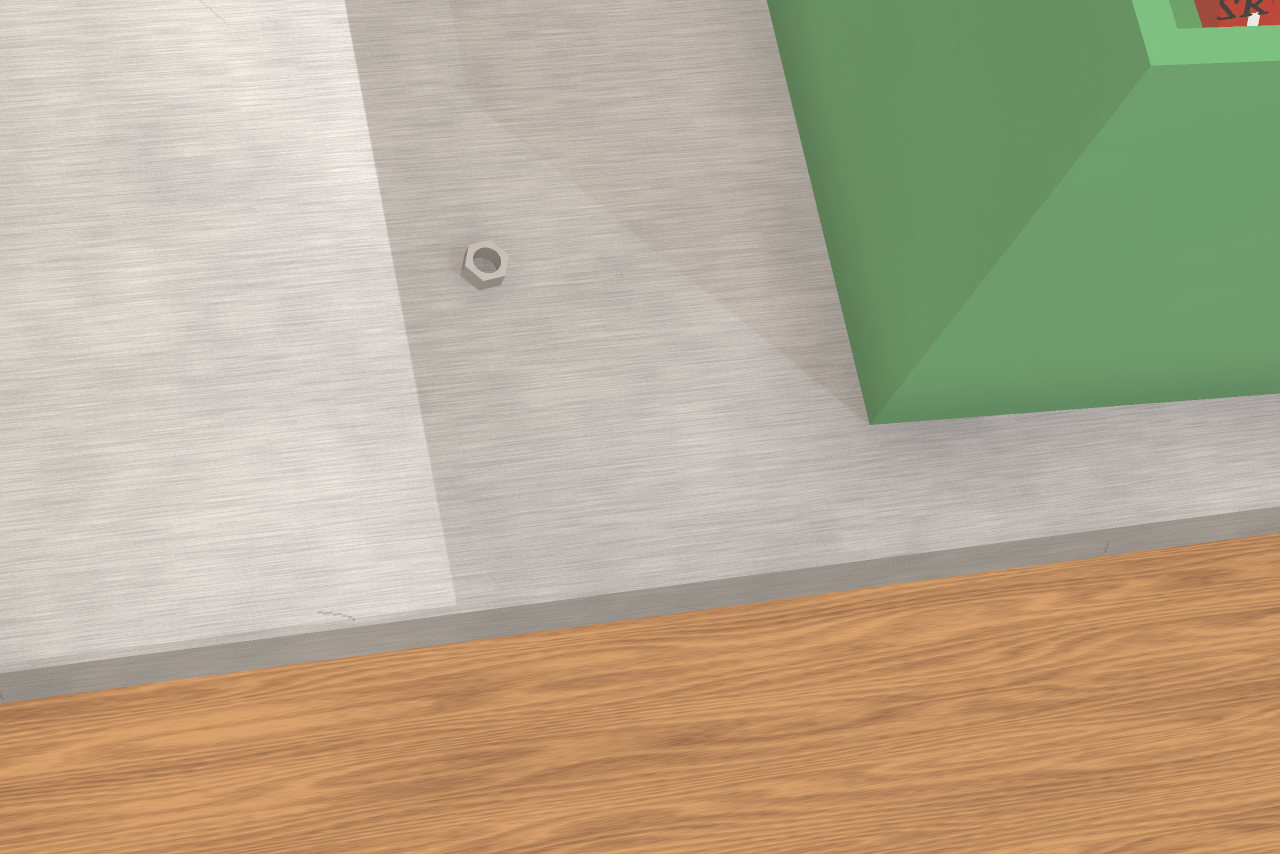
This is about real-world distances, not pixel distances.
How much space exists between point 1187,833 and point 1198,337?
76.1 centimetres

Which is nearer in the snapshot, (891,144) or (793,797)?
(891,144)

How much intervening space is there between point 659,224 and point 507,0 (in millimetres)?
91

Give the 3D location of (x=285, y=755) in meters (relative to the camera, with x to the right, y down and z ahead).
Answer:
(-0.175, 0.163, 1.589)

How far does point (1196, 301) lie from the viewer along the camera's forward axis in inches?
38.00

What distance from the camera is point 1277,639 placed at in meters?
1.769

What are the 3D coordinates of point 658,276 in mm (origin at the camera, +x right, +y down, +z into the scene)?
(6, -47, 1008)

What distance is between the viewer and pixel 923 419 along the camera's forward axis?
1.011 meters

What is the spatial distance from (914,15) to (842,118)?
0.215 ft

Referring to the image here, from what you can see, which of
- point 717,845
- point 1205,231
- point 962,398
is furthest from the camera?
point 717,845

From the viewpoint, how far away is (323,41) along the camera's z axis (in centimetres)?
101.2

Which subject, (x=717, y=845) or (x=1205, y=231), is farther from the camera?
(x=717, y=845)

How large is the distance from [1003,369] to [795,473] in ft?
0.234

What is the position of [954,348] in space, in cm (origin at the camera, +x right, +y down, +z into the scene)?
(9.4, -2.4, 96.2)

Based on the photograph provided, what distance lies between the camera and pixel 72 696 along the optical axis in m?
1.573

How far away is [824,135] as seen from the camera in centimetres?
102.4

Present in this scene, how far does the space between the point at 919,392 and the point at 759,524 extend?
6.4 centimetres

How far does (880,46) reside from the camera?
97.7 centimetres

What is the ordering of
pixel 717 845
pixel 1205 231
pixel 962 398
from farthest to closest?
pixel 717 845
pixel 962 398
pixel 1205 231

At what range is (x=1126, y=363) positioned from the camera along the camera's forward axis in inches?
39.40

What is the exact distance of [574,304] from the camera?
99.6 cm

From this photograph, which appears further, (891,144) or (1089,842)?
(1089,842)

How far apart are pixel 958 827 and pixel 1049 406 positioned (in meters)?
0.684
